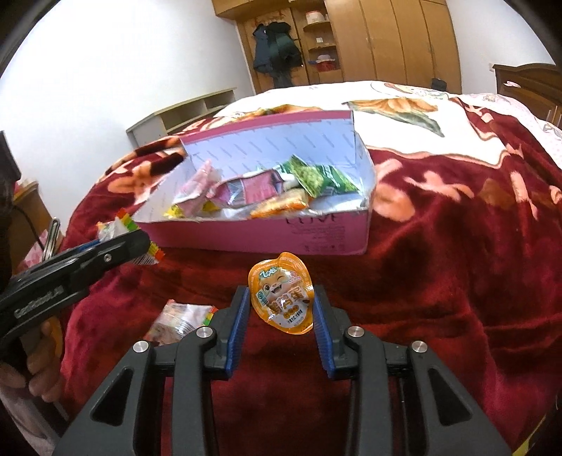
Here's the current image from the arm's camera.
Prompt: Estimate the distance from the camera to the orange jelly cup near (282, 297). A rough figure will do.
Response: 11 cm

Prompt: Estimate the distance from the camera to the red blanket near (439, 281). A rough figure will do.
Response: 13 cm

Prompt: Estimate the distance from the camera to the pink box near (287, 238). A rough figure will do.
Response: 18 cm

Prompt: Estimate the distance from the camera to the point at (258, 255). A rough figure will do.
Response: 20 cm

